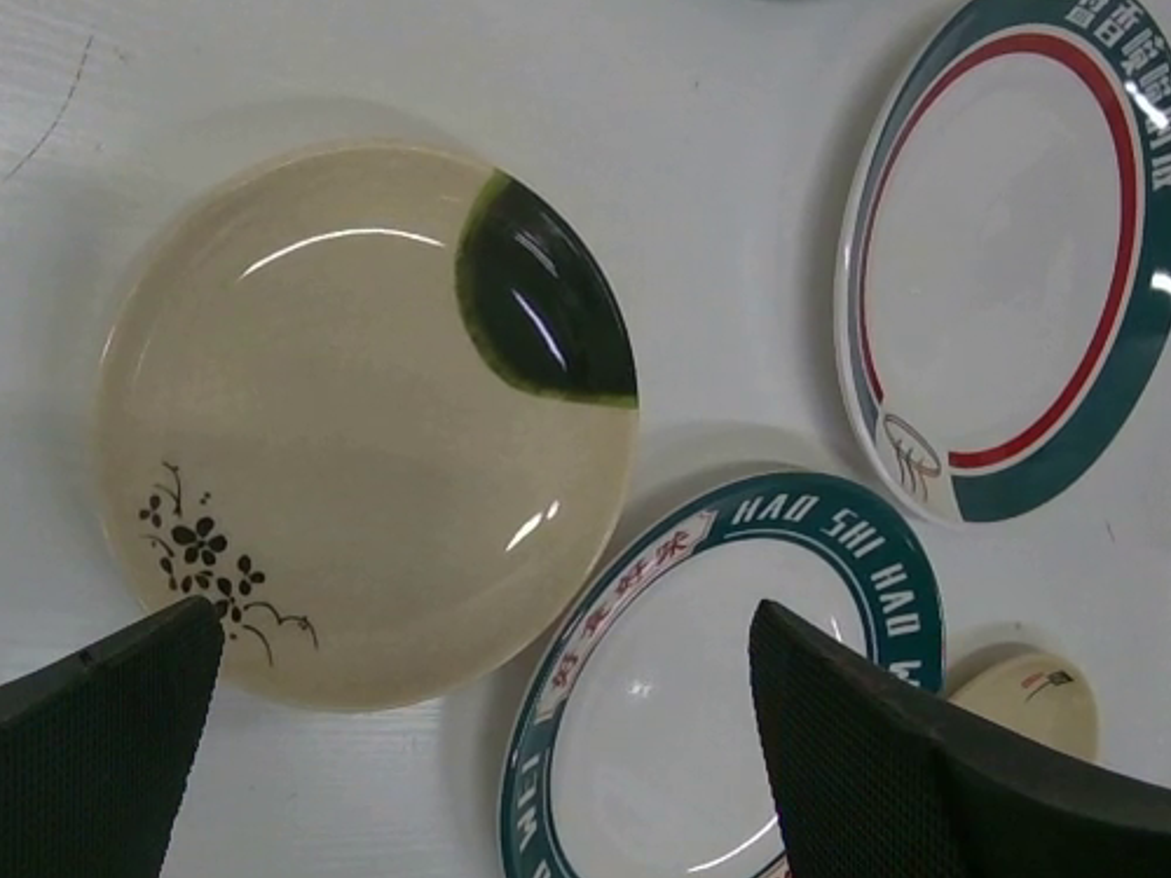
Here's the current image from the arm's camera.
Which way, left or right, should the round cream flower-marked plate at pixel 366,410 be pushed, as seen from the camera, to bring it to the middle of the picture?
right

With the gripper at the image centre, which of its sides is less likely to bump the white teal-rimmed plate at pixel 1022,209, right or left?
left

